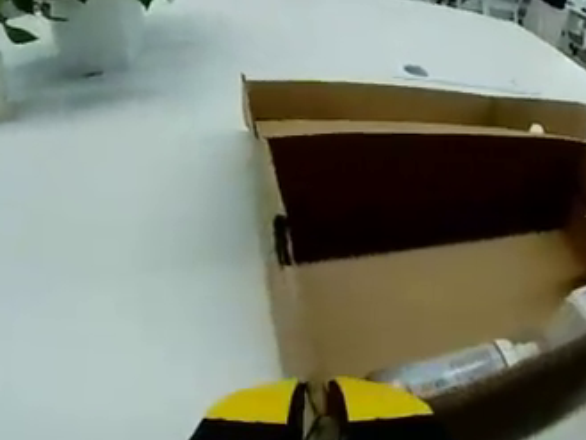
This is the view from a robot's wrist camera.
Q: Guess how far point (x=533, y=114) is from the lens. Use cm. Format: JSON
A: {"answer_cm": 32.9}
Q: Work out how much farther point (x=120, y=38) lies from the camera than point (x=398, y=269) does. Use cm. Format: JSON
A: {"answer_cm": 18.2}
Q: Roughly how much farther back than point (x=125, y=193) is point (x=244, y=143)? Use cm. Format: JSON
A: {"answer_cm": 5.8}
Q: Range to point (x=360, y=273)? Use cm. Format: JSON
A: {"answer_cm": 25.5}
